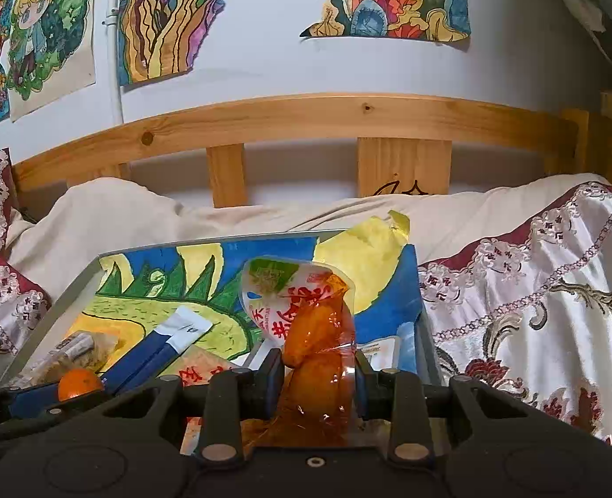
<question>How far into the scene is the surface at (378,67), counting from the camera?</question>
<answer>About 391 millimetres.</answer>
<question>How far back from the lens is the surface at (309,391)?</question>
<answer>About 114 millimetres.</answer>
<question>Compute the depth of the surface at (589,170) in camera coordinates.</question>
<answer>About 321 millimetres.</answer>
<question>distance camera the surface at (105,287)</question>
<answer>About 338 millimetres.</answer>
<question>What is the distance between the surface at (463,72) and the surface at (510,119), measured point to point?</question>
<answer>About 100 millimetres.</answer>
<question>Give me the range from the camera to the surface at (463,72).</question>
<answer>About 377 millimetres.</answer>
